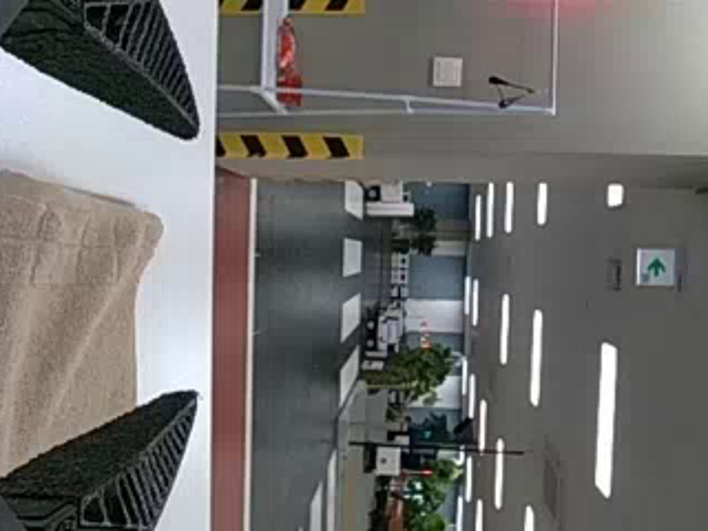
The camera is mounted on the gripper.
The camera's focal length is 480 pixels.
The towel near x=76, y=321 is less than 0.3 m from camera, true? nope
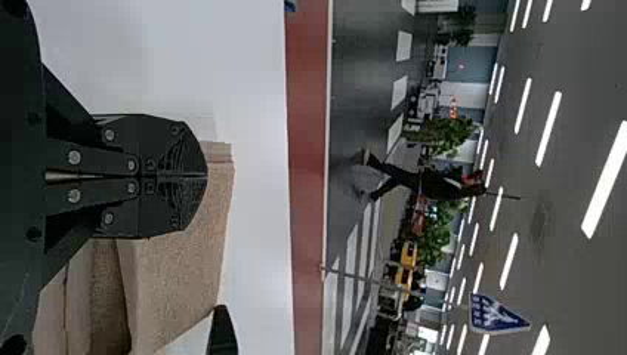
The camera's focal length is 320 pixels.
The red floor strip near x=309, y=148 is less than 4 m from camera, true? yep
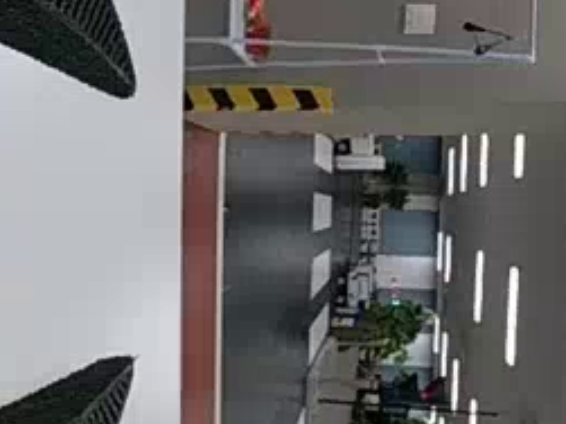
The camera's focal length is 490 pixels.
Pixel x=413, y=177 is less than 20 m from camera, true? yep
